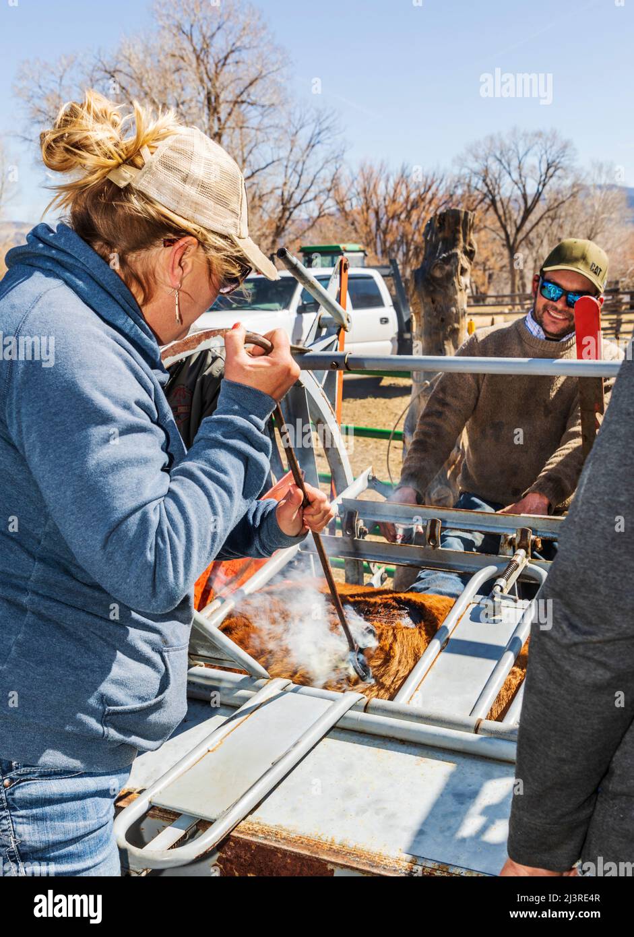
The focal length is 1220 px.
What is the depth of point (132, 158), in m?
1.619
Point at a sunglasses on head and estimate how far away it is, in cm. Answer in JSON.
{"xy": [228, 280], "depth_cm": 176.0}
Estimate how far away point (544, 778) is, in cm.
141.0
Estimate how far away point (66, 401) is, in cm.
148.2
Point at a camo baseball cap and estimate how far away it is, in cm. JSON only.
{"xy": [197, 189], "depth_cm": 163.7}
